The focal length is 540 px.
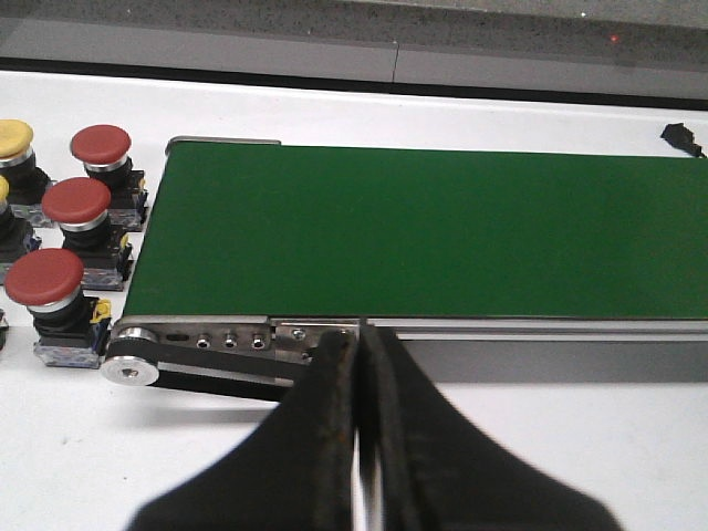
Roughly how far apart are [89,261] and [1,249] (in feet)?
0.17

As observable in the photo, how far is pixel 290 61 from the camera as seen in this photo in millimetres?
551

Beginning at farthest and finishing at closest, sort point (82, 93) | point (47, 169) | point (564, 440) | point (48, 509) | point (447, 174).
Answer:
point (82, 93) > point (47, 169) > point (447, 174) > point (564, 440) > point (48, 509)

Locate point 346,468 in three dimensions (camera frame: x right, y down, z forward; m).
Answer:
(-0.001, 0.030, 0.072)

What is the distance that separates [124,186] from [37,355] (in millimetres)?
125

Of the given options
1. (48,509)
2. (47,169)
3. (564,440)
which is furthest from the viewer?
(47,169)

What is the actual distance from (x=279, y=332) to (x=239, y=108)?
0.31m

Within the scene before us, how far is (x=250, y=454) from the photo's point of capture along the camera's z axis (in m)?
0.07

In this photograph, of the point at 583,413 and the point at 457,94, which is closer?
the point at 583,413

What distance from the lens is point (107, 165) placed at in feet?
1.20

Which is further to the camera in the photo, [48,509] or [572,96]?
[572,96]

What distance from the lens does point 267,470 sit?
0.07 meters

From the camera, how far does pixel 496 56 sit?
55.0 centimetres

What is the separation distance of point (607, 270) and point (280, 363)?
0.20m

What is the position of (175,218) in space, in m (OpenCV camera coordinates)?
(-0.110, -0.014, 0.333)

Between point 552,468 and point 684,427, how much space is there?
0.310ft

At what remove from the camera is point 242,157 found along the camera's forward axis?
377 millimetres

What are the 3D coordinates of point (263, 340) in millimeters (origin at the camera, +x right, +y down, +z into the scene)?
(-49, 53, 291)

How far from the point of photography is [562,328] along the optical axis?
0.31 meters

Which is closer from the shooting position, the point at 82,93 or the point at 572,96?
the point at 82,93

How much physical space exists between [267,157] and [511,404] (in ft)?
0.75

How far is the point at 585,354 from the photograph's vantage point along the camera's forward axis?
0.37 m

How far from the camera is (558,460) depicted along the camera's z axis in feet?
1.05
